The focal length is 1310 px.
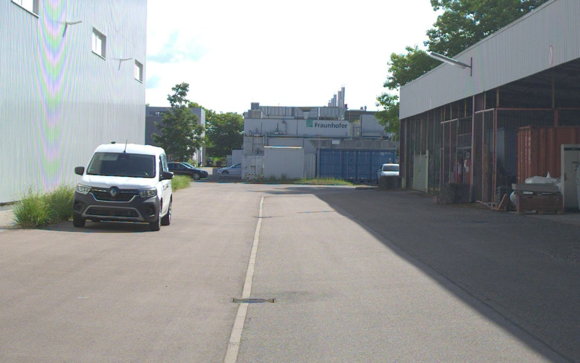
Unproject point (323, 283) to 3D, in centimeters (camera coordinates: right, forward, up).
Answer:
(44, 1692, -131)

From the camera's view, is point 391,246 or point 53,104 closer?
point 391,246

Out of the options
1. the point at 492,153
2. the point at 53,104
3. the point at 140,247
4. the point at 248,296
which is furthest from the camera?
the point at 492,153

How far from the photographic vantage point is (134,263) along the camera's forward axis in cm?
1914

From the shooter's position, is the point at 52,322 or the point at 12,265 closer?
the point at 52,322

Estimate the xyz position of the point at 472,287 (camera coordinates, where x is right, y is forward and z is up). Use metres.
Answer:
(2.19, 15.77, -1.27)

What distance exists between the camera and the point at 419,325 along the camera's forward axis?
12.3 m

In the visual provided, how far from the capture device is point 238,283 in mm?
16919

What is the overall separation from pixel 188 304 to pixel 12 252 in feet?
20.8

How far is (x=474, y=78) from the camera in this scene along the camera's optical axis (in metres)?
49.3

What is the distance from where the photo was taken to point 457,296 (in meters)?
14.8

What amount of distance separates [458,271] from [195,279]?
12.1ft

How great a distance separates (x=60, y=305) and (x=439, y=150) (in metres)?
50.5

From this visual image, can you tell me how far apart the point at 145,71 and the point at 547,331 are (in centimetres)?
5624

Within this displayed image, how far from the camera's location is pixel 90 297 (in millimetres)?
14558

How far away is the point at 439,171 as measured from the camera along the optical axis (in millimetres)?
63075

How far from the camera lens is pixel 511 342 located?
11.1 meters

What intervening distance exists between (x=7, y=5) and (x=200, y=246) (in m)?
12.9

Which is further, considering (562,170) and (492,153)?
(492,153)

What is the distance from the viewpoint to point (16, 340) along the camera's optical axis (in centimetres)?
1080

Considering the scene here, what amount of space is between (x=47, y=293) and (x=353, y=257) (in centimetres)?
734

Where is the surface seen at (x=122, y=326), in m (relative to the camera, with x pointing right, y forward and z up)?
(-1.56, 12.14, -1.34)

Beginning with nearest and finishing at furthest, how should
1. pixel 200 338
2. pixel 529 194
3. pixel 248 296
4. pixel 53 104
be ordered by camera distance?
pixel 200 338 < pixel 248 296 < pixel 529 194 < pixel 53 104
